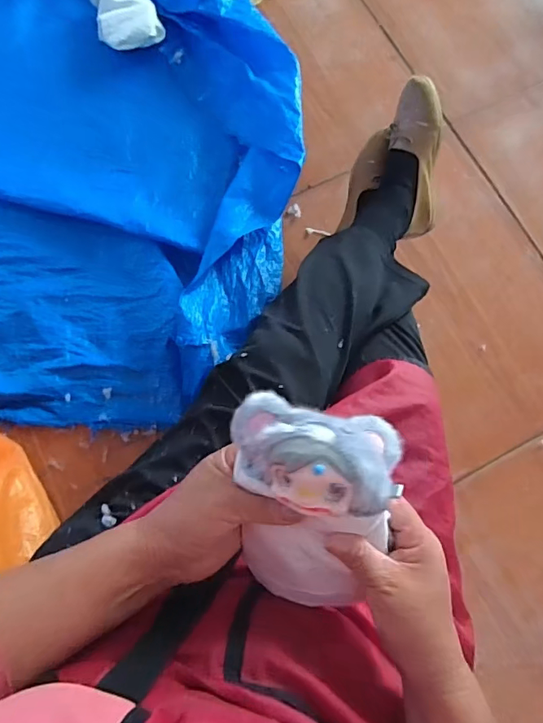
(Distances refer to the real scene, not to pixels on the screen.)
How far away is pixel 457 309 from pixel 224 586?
0.68 m

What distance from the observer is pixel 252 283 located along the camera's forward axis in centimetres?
82.2

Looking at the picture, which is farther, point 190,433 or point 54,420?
point 54,420

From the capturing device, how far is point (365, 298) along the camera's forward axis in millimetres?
662

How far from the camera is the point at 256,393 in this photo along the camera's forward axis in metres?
0.35

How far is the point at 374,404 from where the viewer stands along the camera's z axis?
49.6 centimetres

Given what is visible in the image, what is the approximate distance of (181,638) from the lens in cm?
35.1

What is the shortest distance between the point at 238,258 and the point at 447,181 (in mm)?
437

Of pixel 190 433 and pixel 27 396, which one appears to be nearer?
pixel 190 433

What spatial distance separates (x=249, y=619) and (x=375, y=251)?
0.50 meters

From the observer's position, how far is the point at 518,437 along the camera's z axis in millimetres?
828

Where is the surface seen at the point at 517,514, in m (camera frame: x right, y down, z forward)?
(0.403, 0.251, 0.794)

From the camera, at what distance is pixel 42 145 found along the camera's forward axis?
0.94m

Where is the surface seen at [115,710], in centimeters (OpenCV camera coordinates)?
(-7.9, 17.7, 24.8)

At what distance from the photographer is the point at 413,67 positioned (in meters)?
0.96

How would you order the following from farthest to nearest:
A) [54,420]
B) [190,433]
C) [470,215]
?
1. [470,215]
2. [54,420]
3. [190,433]

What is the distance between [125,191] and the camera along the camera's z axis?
2.934 feet

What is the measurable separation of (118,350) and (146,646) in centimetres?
56.6

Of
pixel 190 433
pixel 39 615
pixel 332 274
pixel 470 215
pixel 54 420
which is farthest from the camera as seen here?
pixel 470 215

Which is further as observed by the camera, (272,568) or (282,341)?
(282,341)

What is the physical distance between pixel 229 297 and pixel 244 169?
0.25 meters

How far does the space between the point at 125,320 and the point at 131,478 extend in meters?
0.42

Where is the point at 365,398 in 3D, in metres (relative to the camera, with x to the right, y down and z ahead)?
(0.097, 0.039, 0.499)
